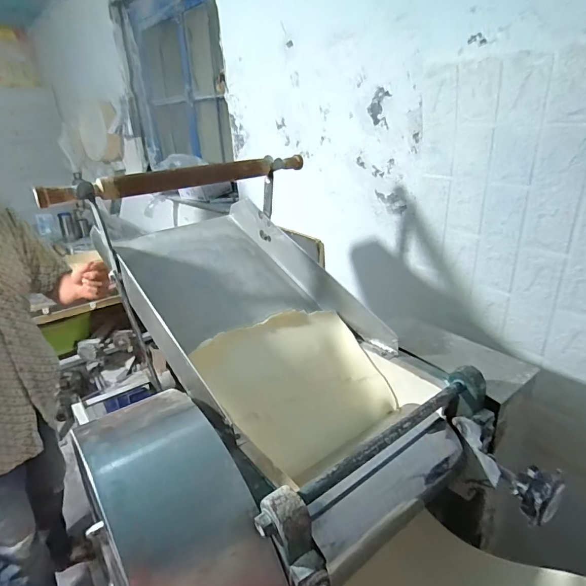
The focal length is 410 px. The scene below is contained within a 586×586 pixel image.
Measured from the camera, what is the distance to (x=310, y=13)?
91.5 centimetres

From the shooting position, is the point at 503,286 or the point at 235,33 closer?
the point at 503,286

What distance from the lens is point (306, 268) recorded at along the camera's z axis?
728 mm

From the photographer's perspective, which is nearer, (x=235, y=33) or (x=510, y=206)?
(x=510, y=206)

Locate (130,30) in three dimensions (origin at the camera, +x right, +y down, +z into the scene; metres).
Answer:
(-0.704, -1.136, 1.754)

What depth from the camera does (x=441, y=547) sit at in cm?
58.6

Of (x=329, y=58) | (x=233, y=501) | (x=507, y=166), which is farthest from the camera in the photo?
(x=329, y=58)

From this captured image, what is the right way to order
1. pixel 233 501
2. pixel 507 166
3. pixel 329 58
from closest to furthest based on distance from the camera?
pixel 233 501 → pixel 507 166 → pixel 329 58

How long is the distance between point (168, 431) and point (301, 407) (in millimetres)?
223

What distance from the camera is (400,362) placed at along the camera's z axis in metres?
0.606

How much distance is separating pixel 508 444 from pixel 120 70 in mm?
2062

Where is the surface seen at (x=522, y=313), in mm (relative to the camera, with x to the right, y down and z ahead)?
(414, 36, 732)

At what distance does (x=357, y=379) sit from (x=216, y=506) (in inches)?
12.41

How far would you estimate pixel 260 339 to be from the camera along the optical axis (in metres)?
0.630

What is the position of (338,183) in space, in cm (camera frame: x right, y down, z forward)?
(11.3, -27.1, 100.7)

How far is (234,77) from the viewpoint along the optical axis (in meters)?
1.200

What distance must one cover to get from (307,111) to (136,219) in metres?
1.718

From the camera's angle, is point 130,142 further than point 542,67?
Yes

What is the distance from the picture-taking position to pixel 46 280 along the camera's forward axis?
43.42 inches

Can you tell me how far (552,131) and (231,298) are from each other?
565 millimetres

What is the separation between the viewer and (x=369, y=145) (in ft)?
2.978

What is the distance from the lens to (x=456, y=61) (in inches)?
27.62

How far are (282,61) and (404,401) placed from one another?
0.886m
